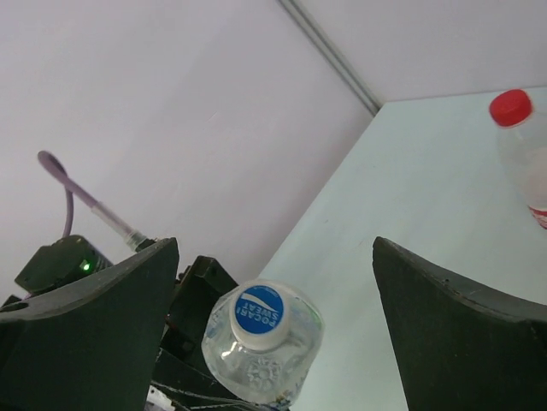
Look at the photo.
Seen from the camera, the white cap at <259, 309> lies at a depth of 17.7 cm.
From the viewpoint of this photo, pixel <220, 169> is 83.2 cm away.
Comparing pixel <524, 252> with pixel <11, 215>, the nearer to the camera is pixel <524, 252>.
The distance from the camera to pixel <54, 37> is 63.9 cm.
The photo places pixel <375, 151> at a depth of 81.7 cm.
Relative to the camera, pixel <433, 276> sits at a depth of 9.7 cm.
